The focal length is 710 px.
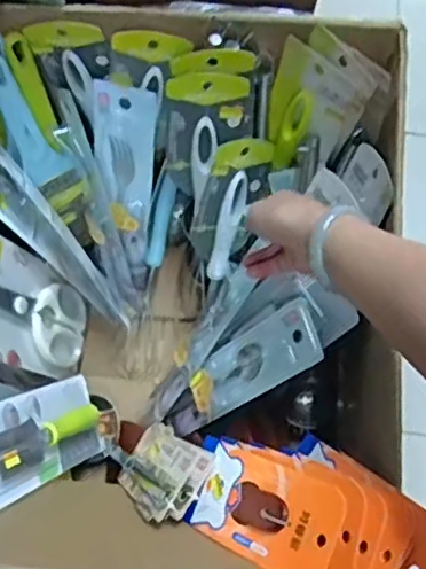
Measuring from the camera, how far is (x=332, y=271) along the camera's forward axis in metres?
0.511

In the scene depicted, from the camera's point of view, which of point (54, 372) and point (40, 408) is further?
point (54, 372)

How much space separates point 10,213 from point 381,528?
0.454m

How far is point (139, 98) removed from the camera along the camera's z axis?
70.5cm

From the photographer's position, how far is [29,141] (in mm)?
711

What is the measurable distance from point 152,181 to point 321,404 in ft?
1.031

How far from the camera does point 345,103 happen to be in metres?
0.652

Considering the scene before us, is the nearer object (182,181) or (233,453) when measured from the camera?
(233,453)

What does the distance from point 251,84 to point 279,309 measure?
0.212 meters

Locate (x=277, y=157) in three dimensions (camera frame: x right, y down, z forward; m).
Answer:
(0.063, -0.124, 0.725)

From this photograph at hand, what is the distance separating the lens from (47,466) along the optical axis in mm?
678

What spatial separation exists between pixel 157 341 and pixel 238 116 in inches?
11.15

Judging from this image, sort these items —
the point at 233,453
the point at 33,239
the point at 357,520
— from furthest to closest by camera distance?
the point at 33,239 > the point at 233,453 > the point at 357,520

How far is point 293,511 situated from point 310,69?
380mm

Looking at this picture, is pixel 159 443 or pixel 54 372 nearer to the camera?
pixel 159 443

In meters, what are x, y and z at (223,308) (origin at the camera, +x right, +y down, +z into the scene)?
(0.011, 0.025, 0.740)

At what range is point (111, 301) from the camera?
2.647ft

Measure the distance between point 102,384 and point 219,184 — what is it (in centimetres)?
27.7

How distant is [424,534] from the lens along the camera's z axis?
1.569 feet

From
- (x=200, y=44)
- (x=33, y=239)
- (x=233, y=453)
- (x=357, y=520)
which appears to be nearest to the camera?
(x=357, y=520)

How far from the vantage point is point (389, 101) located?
2.075 feet

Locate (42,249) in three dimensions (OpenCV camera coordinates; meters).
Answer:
(-0.176, -0.036, 0.733)

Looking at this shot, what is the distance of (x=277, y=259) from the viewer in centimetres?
65.1
